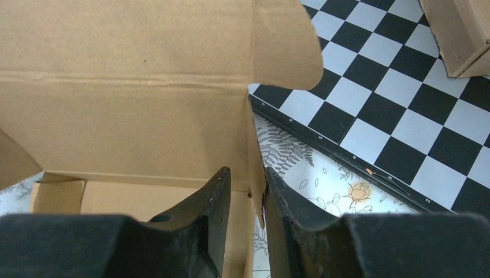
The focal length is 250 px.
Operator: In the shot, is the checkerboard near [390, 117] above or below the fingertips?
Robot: Above
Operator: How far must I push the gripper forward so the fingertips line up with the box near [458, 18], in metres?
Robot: 0.162 m
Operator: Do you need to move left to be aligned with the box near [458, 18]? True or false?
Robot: False
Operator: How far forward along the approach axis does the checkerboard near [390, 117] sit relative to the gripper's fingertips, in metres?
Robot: 0.097 m
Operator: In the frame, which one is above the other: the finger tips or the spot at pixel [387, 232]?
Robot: The finger tips
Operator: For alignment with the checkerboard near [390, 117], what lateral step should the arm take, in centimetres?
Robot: Right 14.4 cm
